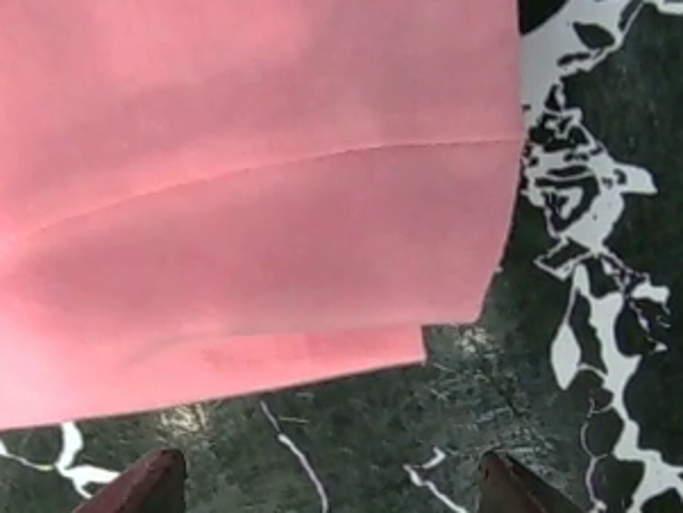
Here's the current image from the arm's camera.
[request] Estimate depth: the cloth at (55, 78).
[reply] 0.176 m
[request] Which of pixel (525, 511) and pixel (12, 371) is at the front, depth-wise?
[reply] pixel (525, 511)
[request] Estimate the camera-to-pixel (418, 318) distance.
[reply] 0.188 m
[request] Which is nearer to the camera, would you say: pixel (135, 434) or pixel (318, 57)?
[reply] pixel (318, 57)
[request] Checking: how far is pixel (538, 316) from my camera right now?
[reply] 0.196 m
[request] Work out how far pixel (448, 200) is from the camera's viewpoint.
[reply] 0.180 m
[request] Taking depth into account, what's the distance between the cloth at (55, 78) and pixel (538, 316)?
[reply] 0.111 m
